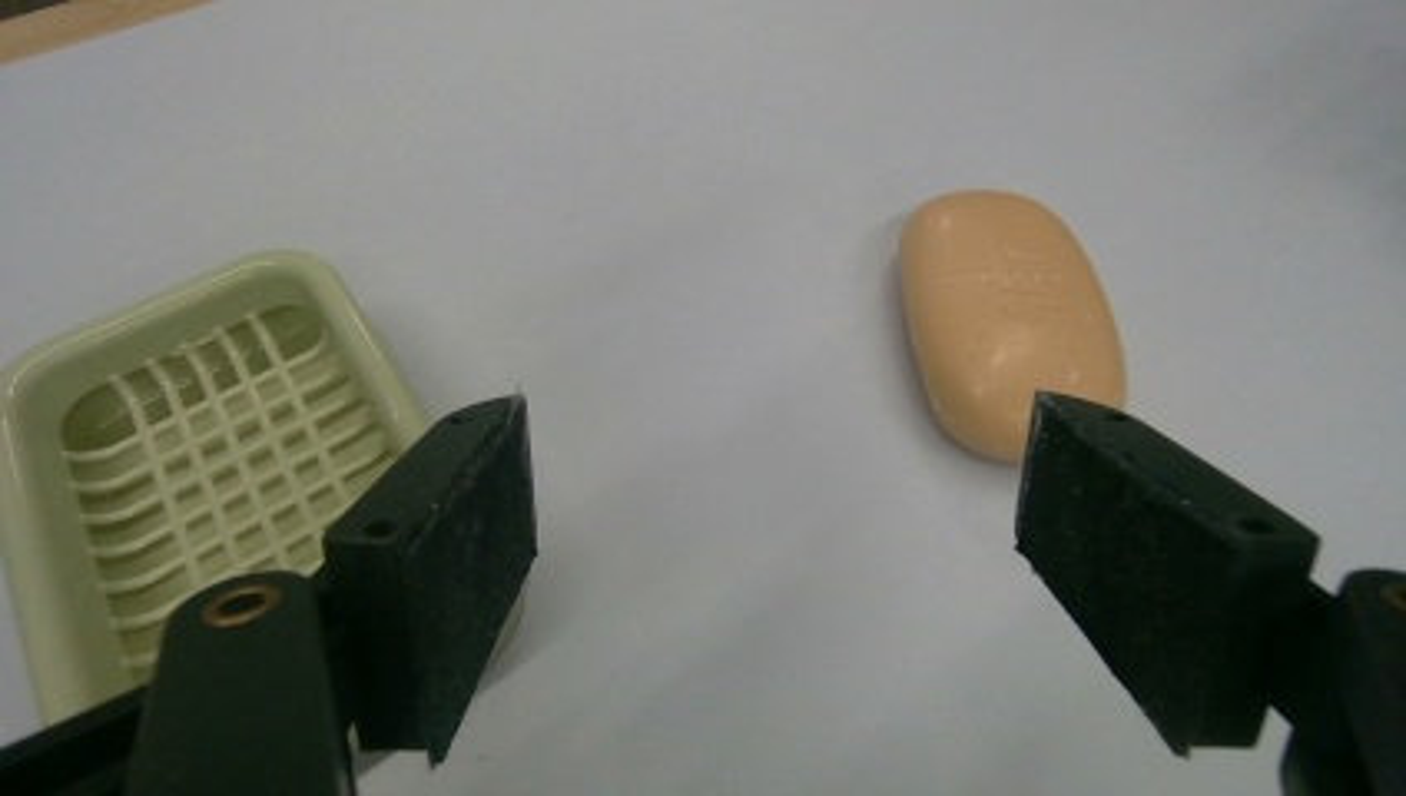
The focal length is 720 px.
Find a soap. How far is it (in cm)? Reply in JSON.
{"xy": [1009, 313], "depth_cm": 19.3}
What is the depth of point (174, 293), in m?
0.18
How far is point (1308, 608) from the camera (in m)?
0.07
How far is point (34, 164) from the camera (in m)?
0.25
